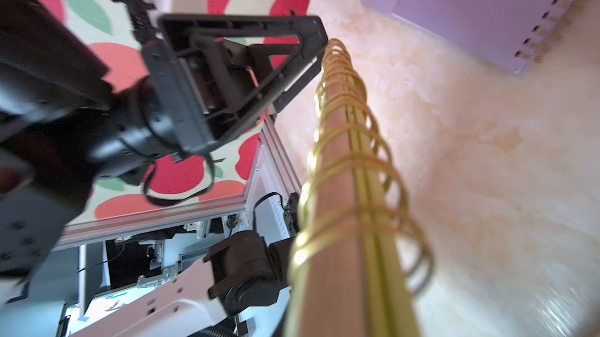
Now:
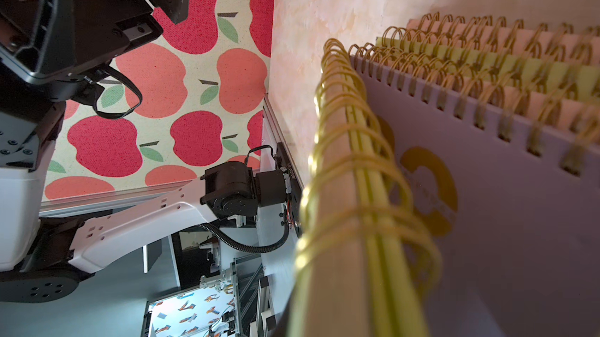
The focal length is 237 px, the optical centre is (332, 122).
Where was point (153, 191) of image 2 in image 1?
[104, 227]
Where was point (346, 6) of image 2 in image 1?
[499, 116]
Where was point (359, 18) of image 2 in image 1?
[536, 151]
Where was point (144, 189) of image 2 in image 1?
[92, 224]
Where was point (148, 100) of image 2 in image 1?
hidden
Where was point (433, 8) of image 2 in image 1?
out of view
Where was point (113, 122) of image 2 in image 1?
hidden
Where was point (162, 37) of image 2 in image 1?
hidden
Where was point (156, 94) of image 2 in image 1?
hidden
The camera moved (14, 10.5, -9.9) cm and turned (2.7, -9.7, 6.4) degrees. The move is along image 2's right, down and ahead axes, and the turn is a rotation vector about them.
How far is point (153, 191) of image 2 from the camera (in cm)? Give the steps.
Same point in image 1: (104, 227)
Lens distortion: small, but non-square pixels can throw off triangulation
Depth by eye: about 69.3 cm
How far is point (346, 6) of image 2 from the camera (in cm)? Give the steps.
Same point in image 1: (499, 116)
Lens distortion: small, but non-square pixels can throw off triangulation
Depth by eye: about 25.7 cm
